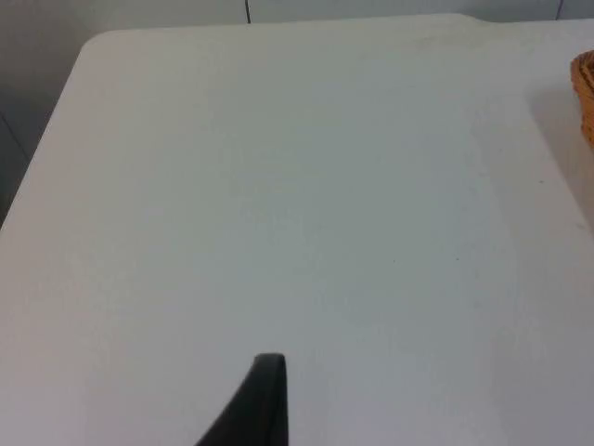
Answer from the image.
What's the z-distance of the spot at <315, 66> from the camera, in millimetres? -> 698 mm
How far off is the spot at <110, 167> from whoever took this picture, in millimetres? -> 598 mm
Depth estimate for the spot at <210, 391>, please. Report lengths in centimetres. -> 42.5 cm
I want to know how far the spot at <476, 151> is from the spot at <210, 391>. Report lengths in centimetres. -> 35.3 cm
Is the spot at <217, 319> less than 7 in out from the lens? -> no
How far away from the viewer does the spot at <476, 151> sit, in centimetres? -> 58.0 cm
